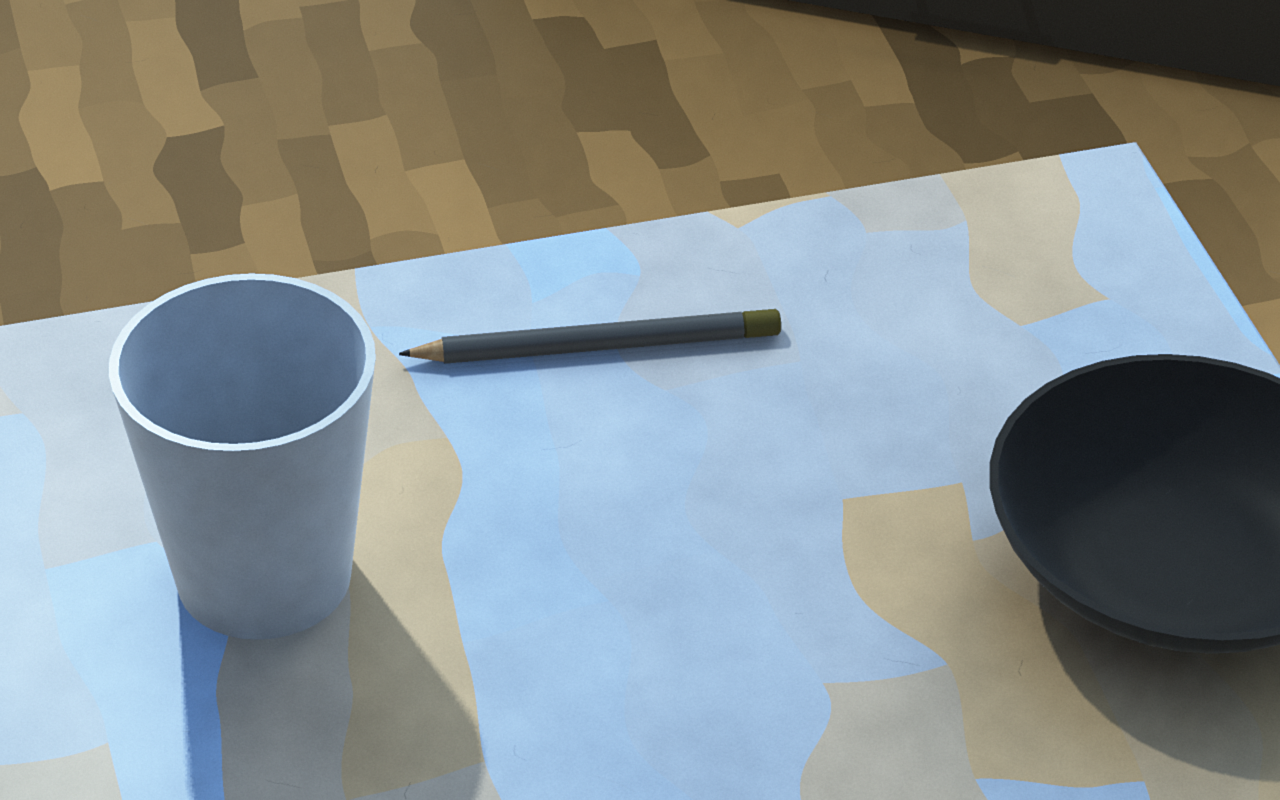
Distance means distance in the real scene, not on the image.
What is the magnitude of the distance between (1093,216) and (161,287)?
1045 millimetres

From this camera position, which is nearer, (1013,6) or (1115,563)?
(1115,563)

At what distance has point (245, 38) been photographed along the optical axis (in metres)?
2.284

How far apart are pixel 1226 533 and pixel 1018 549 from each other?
0.305 ft

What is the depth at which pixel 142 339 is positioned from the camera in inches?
37.54

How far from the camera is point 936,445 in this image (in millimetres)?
1057

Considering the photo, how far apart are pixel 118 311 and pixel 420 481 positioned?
0.147m

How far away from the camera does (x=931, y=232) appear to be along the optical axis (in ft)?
3.756

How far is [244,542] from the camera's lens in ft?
3.091

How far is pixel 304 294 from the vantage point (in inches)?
37.99

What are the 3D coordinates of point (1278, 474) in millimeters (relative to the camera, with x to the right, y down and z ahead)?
(222, 26, 1032)

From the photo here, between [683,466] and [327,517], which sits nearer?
[327,517]

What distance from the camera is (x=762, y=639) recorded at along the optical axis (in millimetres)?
987

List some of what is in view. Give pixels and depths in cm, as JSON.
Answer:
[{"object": "bowl", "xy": [1151, 498], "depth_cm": 103.3}]

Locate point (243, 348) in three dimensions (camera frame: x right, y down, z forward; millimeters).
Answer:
(-131, -17, 981)

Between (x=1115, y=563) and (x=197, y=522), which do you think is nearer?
(x=197, y=522)

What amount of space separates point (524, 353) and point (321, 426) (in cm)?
17.8

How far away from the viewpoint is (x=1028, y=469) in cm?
102.1
